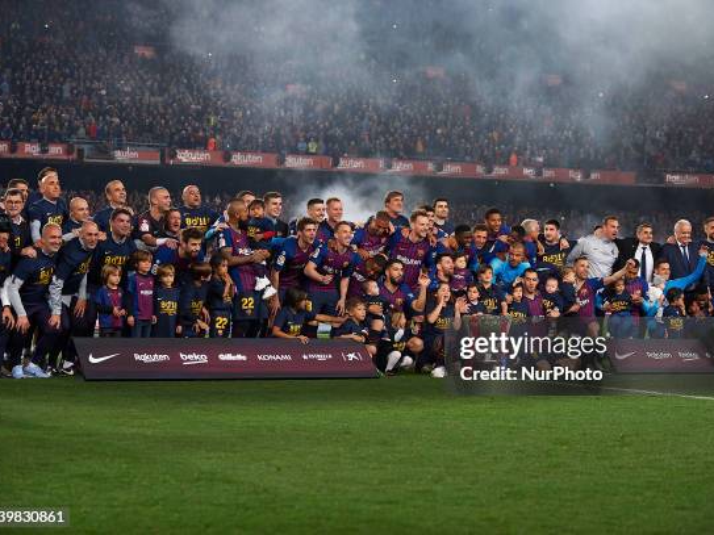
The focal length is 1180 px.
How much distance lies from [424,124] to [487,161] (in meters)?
2.80

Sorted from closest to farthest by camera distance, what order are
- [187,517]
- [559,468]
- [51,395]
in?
[187,517], [559,468], [51,395]

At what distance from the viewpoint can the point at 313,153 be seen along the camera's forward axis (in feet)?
139

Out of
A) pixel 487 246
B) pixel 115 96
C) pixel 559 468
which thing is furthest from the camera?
pixel 115 96

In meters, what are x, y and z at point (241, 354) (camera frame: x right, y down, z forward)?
(-1.24, 0.93, 12.67)

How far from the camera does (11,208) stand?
12.6m

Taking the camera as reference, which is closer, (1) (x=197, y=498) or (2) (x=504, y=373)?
(1) (x=197, y=498)

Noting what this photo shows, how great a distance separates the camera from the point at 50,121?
3819 centimetres

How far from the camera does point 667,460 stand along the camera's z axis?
7.75 meters

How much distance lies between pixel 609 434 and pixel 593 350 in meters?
2.99

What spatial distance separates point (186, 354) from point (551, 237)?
18.3 ft

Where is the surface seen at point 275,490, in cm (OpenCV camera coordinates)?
(-45, 122, 648)

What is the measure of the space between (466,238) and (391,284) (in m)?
1.42

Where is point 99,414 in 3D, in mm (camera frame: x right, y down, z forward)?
(-2073, 1184, 9535)

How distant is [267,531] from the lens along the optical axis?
5.52 meters

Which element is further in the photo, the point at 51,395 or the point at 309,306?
the point at 309,306

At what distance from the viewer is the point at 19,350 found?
1261cm

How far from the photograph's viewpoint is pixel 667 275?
15293 millimetres

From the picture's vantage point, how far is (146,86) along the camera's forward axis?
41379 millimetres

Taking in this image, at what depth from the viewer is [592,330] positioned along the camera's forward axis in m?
11.9

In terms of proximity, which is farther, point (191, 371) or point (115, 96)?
point (115, 96)

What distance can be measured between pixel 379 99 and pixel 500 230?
30613 mm

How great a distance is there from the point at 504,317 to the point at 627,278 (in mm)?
3921
